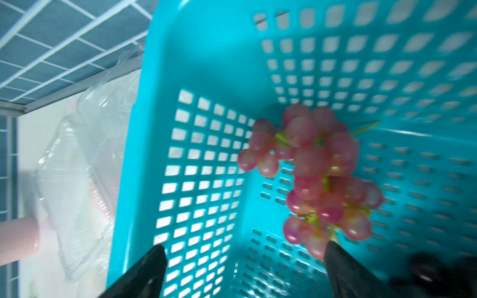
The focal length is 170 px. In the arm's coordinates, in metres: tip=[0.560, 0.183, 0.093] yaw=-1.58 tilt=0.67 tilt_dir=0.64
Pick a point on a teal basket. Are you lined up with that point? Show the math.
Teal basket: at (380, 60)
Where the gripper would land if it went straight down: (274, 213)
Gap right in the picture: about 0.070 m
Gap up in the picture: about 0.096 m
Picture right, in the arm's axes = (cos(yaw), sin(yaw)) = (cos(-1.58), sin(-1.58)) = (-0.009, -1.000)
Picture up, in the arm's axes = (-sin(yaw), cos(yaw)) = (1.000, -0.009)
Move = gap right * picture right + gap up * picture up = 0.070 * (-0.009, -1.000) + 0.096 * (1.000, -0.009) = (0.095, -0.071) m
New position = tip + move = (0.560, 0.183) + (0.095, -0.071) = (0.655, 0.112) m
Length of the move = sqrt(0.095^2 + (-0.071)^2) = 0.119 m
Lined up (within 0.02 m)? 0.119 >= 0.02, so no
